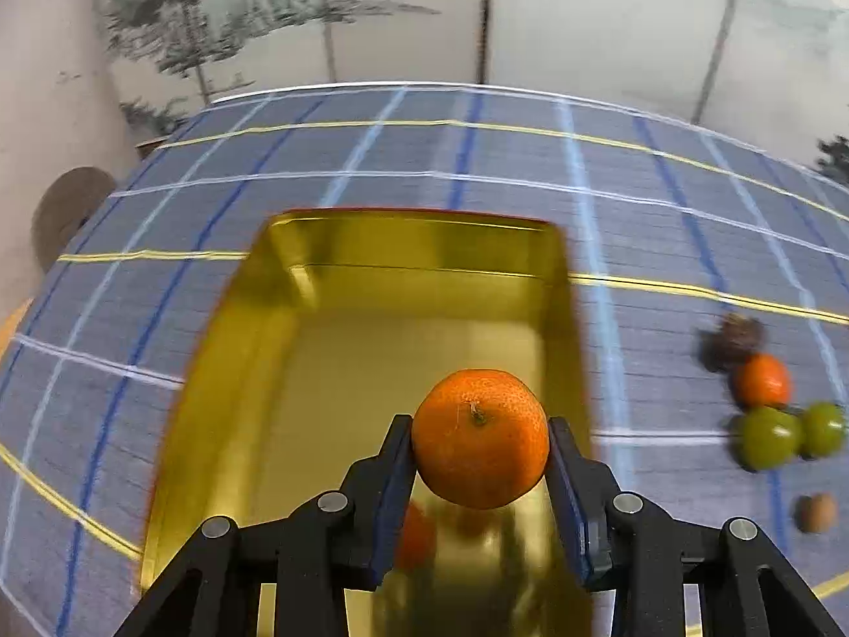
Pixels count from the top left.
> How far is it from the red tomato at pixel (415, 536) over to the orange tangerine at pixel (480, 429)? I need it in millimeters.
75 mm
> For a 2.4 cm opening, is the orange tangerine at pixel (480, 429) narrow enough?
No
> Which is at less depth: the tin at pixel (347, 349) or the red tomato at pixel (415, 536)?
The red tomato
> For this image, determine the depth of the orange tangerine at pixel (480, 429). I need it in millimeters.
100 mm
